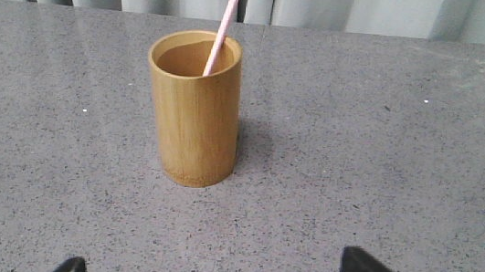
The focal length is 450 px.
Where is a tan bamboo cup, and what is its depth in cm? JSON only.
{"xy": [196, 109], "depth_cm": 37.6}
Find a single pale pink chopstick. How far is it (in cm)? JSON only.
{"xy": [231, 9], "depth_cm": 39.9}
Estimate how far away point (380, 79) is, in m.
0.59
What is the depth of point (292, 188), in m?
0.45
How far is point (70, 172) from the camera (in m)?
0.46
